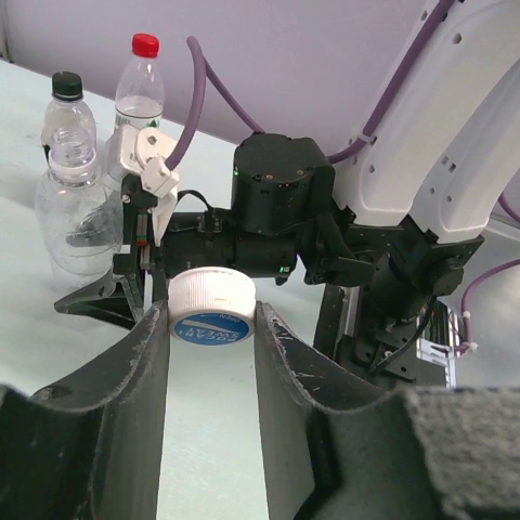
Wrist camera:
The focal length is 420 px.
(1) How wide do my fingers need to spread to hold the white cap @ (211,300)?
Solution: roughly 1.1 inches
(2) Would a 0.66 inches slot accommodate the round black cap @ (67,86) widthwise?
Solution: no
(3) Seen from the camera, which is farther off, the white cap @ (211,300) or the round black cap @ (67,86)?
Solution: the round black cap
(4) Tell me how far it is between the white cap @ (211,300) and the round black cap @ (67,86).
Solution: roughly 15.3 inches
